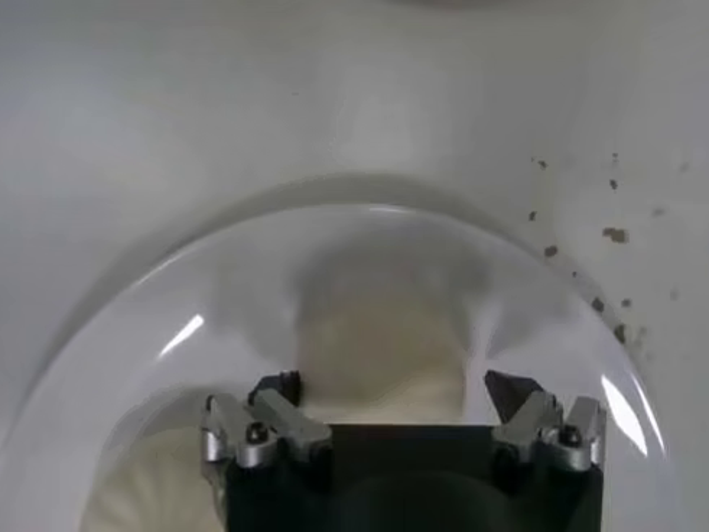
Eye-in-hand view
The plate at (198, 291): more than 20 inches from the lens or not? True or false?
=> false
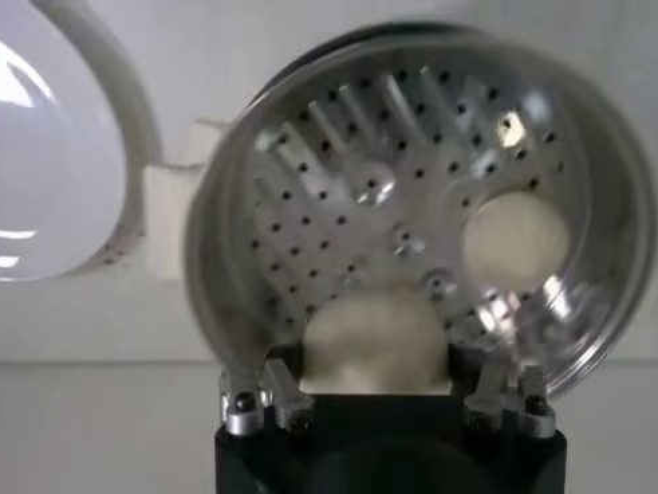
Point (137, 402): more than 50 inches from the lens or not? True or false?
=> false
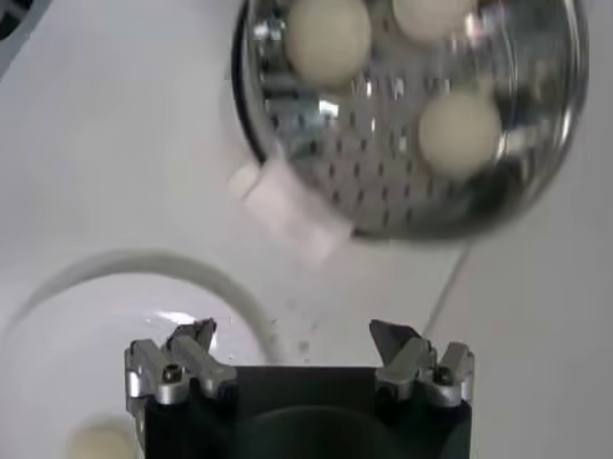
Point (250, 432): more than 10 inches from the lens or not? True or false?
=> false
